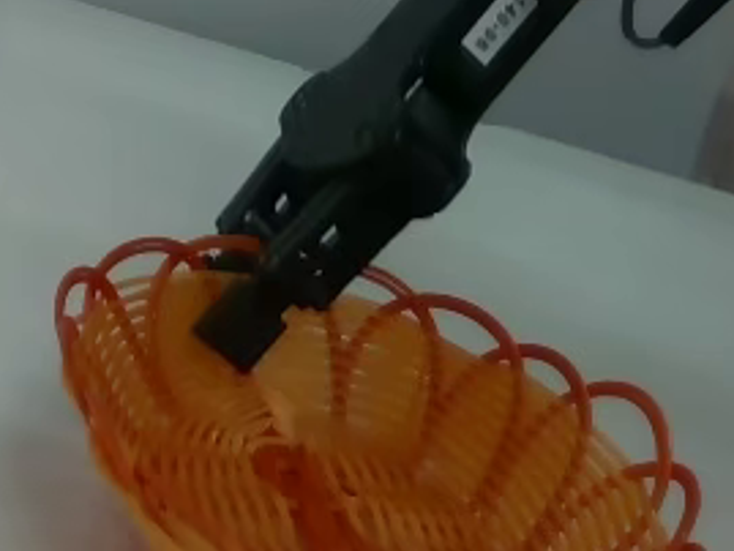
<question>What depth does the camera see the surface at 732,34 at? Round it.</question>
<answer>Around 32in</answer>
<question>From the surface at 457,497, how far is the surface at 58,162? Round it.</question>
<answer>Around 10in</answer>
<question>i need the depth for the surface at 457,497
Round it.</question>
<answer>Around 16in</answer>
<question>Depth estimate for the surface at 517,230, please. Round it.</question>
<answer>Around 26in</answer>
